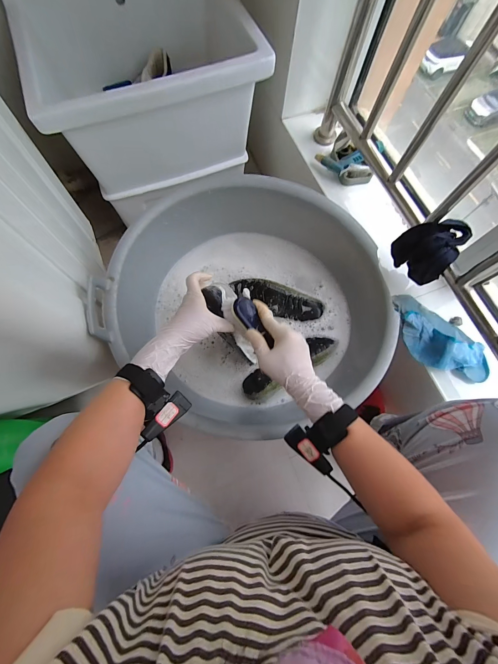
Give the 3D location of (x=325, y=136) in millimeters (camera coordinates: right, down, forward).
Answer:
(203, -521, 745)

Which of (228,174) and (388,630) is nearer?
(388,630)

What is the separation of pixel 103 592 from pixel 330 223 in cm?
69.4

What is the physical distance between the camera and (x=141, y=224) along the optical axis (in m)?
0.576

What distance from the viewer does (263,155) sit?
3.215ft

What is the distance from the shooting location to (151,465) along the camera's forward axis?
0.415m

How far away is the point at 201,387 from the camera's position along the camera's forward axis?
621 mm

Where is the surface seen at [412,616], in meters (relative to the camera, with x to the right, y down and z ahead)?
(0.114, 0.199, 0.211)

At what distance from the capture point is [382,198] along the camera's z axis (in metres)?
0.733

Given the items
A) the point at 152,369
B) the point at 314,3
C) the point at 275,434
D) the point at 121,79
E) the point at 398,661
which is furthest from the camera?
the point at 121,79

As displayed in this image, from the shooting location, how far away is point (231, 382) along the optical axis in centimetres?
62.8

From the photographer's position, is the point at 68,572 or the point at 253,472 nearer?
the point at 68,572

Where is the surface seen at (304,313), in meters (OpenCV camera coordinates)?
(0.130, -0.044, 0.674)

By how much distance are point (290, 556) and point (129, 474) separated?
8.75 inches

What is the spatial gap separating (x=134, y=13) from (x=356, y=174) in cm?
69.3

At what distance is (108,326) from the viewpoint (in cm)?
52.0

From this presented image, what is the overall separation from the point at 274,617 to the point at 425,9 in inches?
30.58

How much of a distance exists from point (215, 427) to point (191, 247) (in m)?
0.424

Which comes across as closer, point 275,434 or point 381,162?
point 275,434

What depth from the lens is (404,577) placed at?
24.9 centimetres

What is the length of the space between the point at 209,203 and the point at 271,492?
0.726 meters

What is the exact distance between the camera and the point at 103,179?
2.345 ft

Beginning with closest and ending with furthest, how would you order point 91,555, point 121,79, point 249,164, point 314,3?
point 91,555 < point 314,3 < point 121,79 < point 249,164
